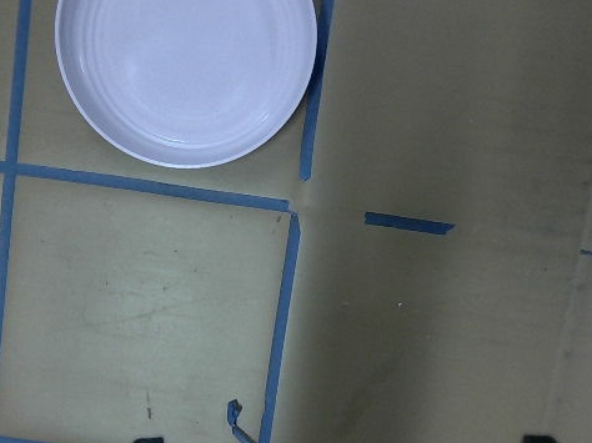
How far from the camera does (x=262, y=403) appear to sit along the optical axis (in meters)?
0.497

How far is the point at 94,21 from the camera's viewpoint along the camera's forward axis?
456 mm

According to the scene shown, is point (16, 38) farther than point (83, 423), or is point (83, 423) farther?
point (83, 423)

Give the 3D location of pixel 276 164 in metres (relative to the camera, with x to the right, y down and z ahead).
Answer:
(-0.016, -0.047, 0.475)

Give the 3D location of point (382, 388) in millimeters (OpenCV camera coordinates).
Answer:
(75, 144, 493)

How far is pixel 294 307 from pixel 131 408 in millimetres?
167

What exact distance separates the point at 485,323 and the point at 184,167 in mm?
281

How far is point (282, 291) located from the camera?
0.487 meters

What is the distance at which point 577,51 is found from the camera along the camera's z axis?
0.461 metres

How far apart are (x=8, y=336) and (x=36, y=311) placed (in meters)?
0.034

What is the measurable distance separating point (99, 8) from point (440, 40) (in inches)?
10.62

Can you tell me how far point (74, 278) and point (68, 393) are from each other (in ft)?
0.334

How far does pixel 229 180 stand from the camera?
47.7 cm

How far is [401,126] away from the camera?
0.470m

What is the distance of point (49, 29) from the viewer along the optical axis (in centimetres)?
46.8

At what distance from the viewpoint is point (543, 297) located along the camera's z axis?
0.483 metres

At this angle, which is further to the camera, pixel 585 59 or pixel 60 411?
pixel 60 411

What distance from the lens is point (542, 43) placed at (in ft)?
1.513

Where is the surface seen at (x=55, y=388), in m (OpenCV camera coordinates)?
(-0.208, 0.145, 0.499)

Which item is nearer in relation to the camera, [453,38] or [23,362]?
[453,38]

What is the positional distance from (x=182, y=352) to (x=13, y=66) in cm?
27.3
